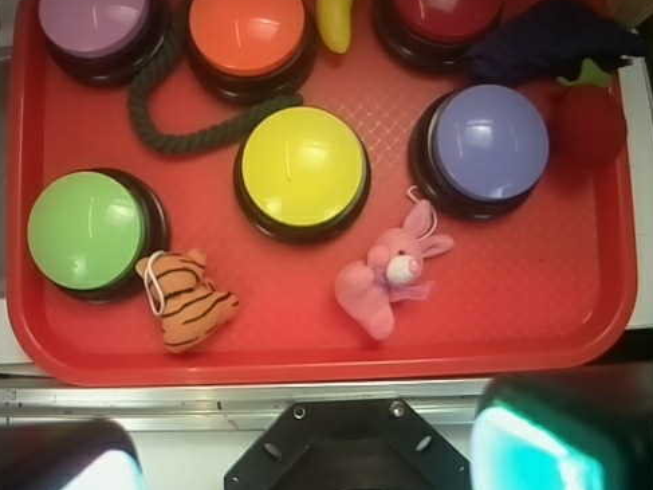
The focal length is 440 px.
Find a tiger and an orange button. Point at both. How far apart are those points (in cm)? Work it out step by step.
Tiger: pixel (188, 304), depth ≈ 25.4 cm
Orange button: pixel (247, 24), depth ≈ 26.1 cm
Gap in the image plane ≈ 17.1 cm
Depth gap = 26.1 − 25.4 = 0.7 cm
Total distance = √(gap in the image plane² + depth gap²) = √(17.1² + 0.7²) = 17.1 cm
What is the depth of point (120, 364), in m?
0.28
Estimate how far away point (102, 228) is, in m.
0.26
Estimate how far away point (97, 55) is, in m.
0.27
